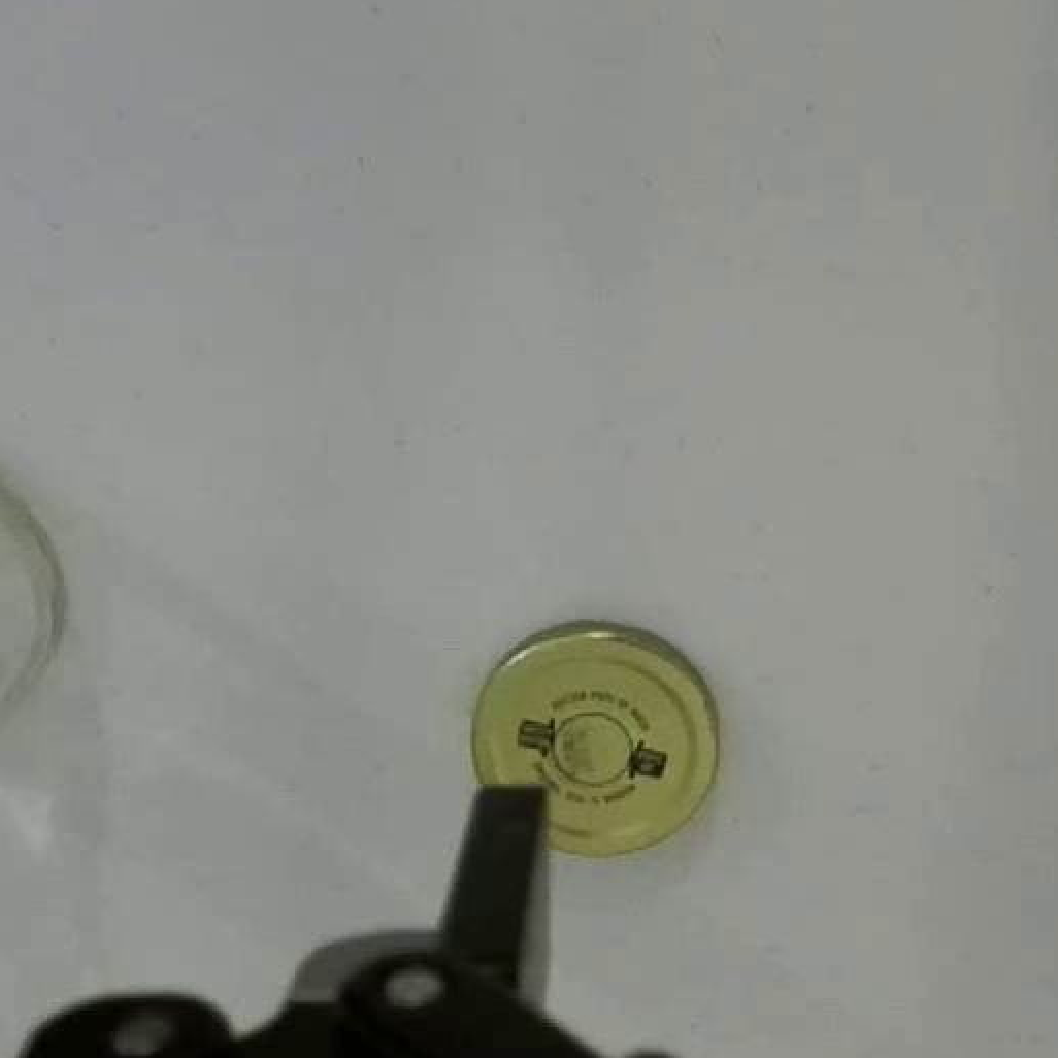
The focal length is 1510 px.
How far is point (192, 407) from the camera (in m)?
0.379
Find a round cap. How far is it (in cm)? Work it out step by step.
Position in the image: (594, 722)
Edges: (509, 652), (691, 817)
Span in the image = sqrt((691 - 509)^2 + (817 - 652)^2) = 246 px
True span: about 6.6 cm
Depth = focal length * true span / span in the image = 1510 * 6.6 / 246 = 40.5 cm
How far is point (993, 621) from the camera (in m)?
0.393
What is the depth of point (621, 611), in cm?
39.6
